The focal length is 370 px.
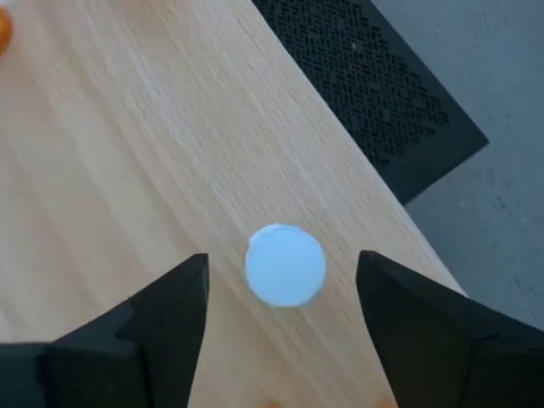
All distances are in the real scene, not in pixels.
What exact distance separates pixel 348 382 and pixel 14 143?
0.208m

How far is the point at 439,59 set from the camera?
4.001 ft

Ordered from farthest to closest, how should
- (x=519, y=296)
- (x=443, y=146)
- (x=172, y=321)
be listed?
(x=519, y=296) > (x=443, y=146) > (x=172, y=321)

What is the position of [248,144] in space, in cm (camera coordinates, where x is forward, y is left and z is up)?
(18.7, 1.2, 3.0)

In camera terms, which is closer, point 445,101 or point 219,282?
point 219,282

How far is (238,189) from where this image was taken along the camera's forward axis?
0.603 feet

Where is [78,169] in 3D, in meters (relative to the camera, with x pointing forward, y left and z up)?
(0.184, 0.100, 0.018)

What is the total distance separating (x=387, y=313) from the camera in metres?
0.089

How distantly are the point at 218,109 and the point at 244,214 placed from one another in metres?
0.056

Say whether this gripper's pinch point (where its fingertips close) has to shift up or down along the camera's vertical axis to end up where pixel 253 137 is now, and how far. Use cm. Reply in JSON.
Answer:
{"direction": "up", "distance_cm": 5.3}

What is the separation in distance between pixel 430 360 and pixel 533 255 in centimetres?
132.3

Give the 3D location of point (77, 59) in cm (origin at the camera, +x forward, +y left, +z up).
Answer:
(19.2, 10.5, 7.8)

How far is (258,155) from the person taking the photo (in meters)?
0.186

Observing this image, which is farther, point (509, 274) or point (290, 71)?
point (509, 274)

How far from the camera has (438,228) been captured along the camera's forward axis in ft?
3.802

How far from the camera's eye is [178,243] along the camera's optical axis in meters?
0.180

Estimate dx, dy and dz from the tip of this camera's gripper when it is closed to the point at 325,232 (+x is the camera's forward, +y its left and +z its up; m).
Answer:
(0.072, -0.022, 0.005)

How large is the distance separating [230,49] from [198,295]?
0.147 meters

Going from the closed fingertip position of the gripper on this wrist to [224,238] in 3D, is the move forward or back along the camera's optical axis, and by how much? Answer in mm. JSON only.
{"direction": "forward", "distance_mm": 71}

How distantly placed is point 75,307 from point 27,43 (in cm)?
14.5

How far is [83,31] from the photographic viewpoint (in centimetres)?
19.4

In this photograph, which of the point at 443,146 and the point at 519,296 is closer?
the point at 443,146

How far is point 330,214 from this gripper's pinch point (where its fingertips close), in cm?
7.8

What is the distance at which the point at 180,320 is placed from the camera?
74 millimetres

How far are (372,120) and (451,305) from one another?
0.583 m

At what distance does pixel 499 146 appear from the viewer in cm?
118.7

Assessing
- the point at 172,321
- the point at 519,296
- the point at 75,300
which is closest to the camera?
the point at 172,321
